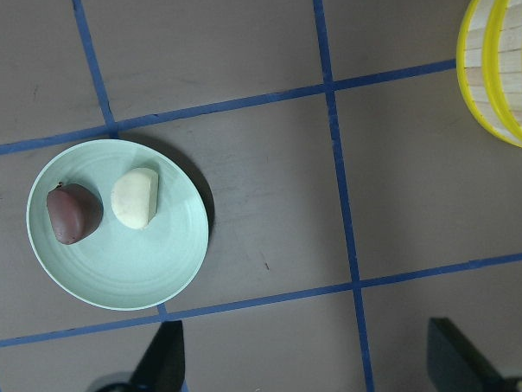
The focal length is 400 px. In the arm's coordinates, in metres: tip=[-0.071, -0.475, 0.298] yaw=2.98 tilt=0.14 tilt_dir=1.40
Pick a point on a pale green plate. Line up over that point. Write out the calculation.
Pale green plate: pixel (120, 268)
Where the gripper would land: (283, 173)
Error right in the image ≈ -0.192 m
Error up in the image ≈ -0.112 m
Image right, in the arm's axes = (cos(yaw), sin(yaw)) = (cos(2.98), sin(2.98)) = (-0.987, 0.161)
Image up, in the arm's axes = (-sin(yaw), cos(yaw)) = (-0.161, -0.987)
Move = error right × image right + error up × image up = -0.192 × (-0.987, 0.161) + (-0.112) × (-0.161, -0.987) = (0.208, 0.080) m
Goal = tip + move = (-0.071, -0.475) + (0.208, 0.080) = (0.137, -0.395) m
Length of the move = √(0.208² + 0.080²) = 0.223 m
Lined up to begin with (within 0.02 m)? 0.223 ≥ 0.02, so no
